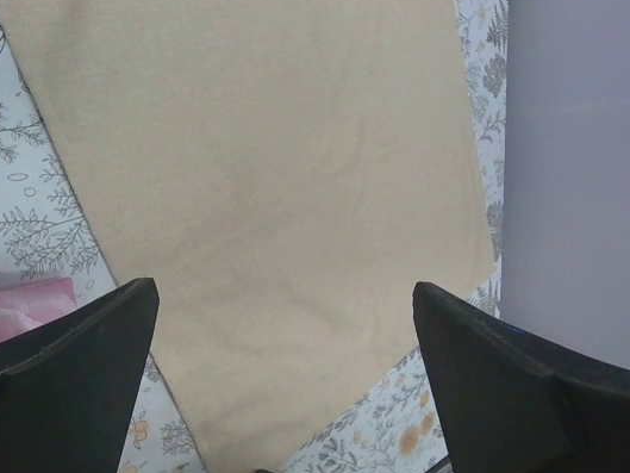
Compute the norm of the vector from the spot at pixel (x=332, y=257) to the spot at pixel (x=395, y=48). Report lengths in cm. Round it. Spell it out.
twenty-four centimetres
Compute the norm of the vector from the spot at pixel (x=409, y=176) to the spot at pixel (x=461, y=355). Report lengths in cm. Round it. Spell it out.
forty-five centimetres
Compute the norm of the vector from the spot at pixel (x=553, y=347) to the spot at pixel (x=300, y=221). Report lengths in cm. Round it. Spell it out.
thirty-five centimetres
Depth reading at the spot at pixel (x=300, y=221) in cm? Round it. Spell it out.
forty-four centimetres
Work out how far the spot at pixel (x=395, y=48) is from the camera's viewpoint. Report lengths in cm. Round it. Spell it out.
fifty centimetres
